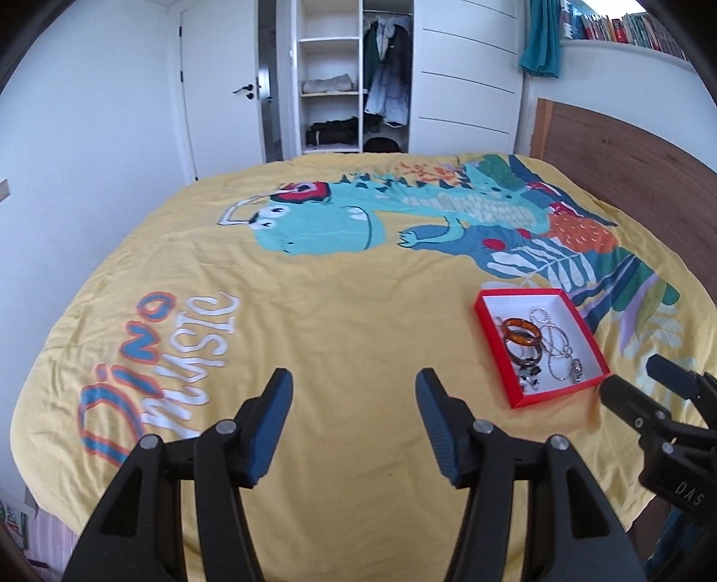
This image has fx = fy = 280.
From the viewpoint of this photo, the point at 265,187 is 90.6 cm away.
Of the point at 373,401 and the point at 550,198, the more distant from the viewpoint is the point at 550,198.
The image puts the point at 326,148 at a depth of 155.2 cm.
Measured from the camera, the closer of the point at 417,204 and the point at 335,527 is the point at 335,527.
